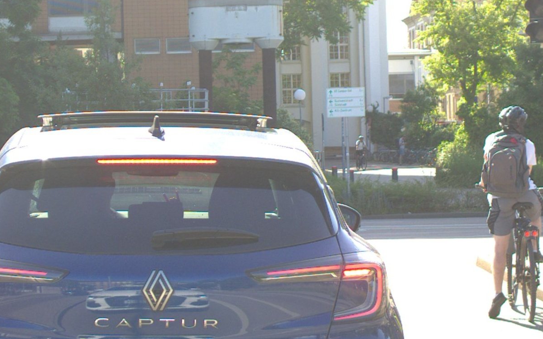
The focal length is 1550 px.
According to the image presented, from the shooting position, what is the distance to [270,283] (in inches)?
194

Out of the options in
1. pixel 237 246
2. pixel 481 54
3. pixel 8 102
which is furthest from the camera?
pixel 481 54

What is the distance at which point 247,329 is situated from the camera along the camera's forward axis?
488 centimetres

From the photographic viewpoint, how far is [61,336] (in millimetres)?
4846

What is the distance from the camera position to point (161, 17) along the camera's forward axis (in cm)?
7926

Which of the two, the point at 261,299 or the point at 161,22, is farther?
the point at 161,22

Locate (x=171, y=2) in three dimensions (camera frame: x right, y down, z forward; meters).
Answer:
(-5.15, -8.52, 79.27)

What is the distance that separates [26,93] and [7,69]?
30.7ft

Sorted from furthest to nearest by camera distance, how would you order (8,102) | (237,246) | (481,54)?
1. (481,54)
2. (8,102)
3. (237,246)

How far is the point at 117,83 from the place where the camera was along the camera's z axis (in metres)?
40.9

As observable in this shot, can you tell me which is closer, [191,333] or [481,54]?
[191,333]

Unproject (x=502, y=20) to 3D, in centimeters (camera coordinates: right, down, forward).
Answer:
(1130, -728, 7622)

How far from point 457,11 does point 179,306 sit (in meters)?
72.4

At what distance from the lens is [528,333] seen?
12.0 meters

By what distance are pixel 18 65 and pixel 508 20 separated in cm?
2661

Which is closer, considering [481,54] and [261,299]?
[261,299]

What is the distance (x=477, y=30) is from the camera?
7569cm

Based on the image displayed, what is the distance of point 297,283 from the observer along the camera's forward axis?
4.97 metres

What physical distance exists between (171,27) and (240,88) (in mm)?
16497

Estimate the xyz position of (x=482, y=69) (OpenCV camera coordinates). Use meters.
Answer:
(10.48, -4.93, 77.19)

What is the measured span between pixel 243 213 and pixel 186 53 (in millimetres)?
74644

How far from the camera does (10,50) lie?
2468 inches

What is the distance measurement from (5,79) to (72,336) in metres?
50.1
